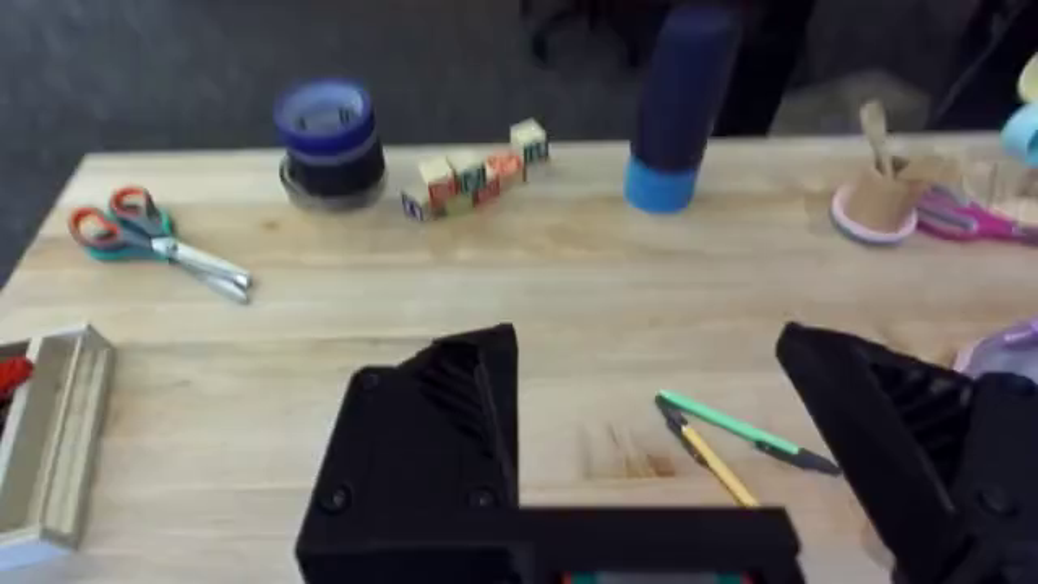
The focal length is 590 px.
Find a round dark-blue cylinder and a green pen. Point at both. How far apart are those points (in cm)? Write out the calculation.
Round dark-blue cylinder: at (698, 42), depth ≈ 49.0 cm
Green pen: at (776, 446), depth ≈ 46.5 cm
Gap across the image ≈ 33.3 cm
Depth gap = 49.0 - 46.5 = 2.5 cm
Straight-line distance = sqrt(gap across the image^2 + depth gap^2) = sqrt(33.3^2 + 2.5^2) = 33.4 cm
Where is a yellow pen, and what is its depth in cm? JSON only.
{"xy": [693, 443], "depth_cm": 47.0}
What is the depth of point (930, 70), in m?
2.40
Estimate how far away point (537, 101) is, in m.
2.22
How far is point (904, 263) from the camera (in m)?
0.58
